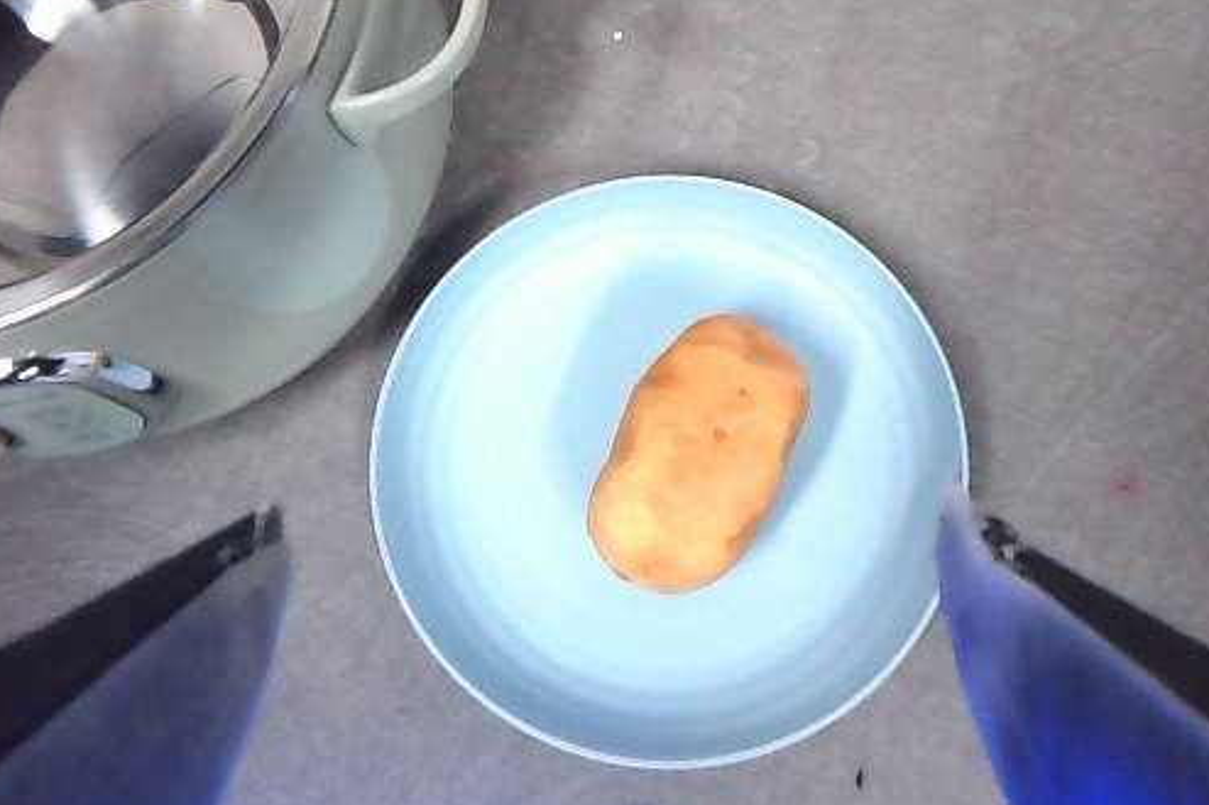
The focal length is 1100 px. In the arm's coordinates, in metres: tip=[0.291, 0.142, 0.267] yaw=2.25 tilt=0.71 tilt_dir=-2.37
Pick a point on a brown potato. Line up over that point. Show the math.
Brown potato: pixel (715, 412)
Spot straight below the gripper: (664, 648)
Error right in the image ≈ 0.017 m
Error up in the image ≈ 0.067 m
Image right, in the arm's axes = (cos(yaw), sin(yaw)) = (cos(2.25), sin(2.25)) = (-0.628, 0.778)
Image up, in the arm's axes = (-sin(yaw), cos(yaw)) = (-0.778, -0.628)
Move = error right * image right + error up * image up = 0.017 * (-0.628, 0.778) + 0.067 * (-0.778, -0.628) = (-0.063, -0.029) m
New position = tip + move = (0.291, 0.142) + (-0.063, -0.029) = (0.228, 0.113) m
Distance to move = sqrt((-0.063)^2 + (-0.029)^2) = 0.069 m
Lined up before moving (within 0.02 m)? 0.069 >= 0.02, so no
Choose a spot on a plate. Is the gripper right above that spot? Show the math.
Plate: pixel (520, 360)
Spot straight below the gripper: (664, 648)
Error right in the image ≈ -0.053 m
Error up in the image ≈ 0.100 m
Image right, in the arm's axes = (cos(yaw), sin(yaw)) = (cos(2.25), sin(2.25)) = (-0.628, 0.778)
Image up, in the arm's axes = (-sin(yaw), cos(yaw)) = (-0.778, -0.628)
Move = error right * image right + error up * image up = -0.053 * (-0.628, 0.778) + 0.100 * (-0.778, -0.628) = (-0.045, -0.104) m
New position = tip + move = (0.291, 0.142) + (-0.045, -0.104) = (0.246, 0.038) m
Distance to move = sqrt((-0.045)^2 + (-0.104)^2) = 0.113 m
Lined up (within 0.02 m)? 0.113 >= 0.02, so no
